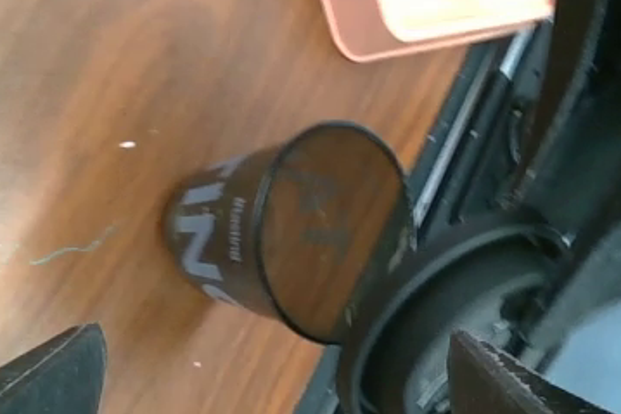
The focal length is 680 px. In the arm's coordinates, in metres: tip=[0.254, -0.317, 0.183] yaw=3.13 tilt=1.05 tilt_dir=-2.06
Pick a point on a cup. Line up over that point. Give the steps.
Cup: pixel (236, 239)
Spot straight below the gripper: (27, 298)
Error right in the image ~ 0.057 m
Error up in the image ~ 0.025 m
Image right, in the arm's axes = (cos(yaw), sin(yaw)) = (cos(3.13), sin(3.13)) = (-1.000, 0.012)
Image up, in the arm's axes = (-sin(yaw), cos(yaw)) = (-0.012, -1.000)
Move = error right * image right + error up * image up = 0.057 * (-1.000, 0.012) + 0.025 * (-0.012, -1.000) = (-0.057, -0.024) m
Target = tip + move = (0.254, -0.317) + (-0.057, -0.024) = (0.197, -0.341) m
Distance to move = sqrt((-0.057)**2 + (-0.024)**2) = 0.062 m
Already lined up (within 0.02 m)? 0.062 >= 0.02, so no
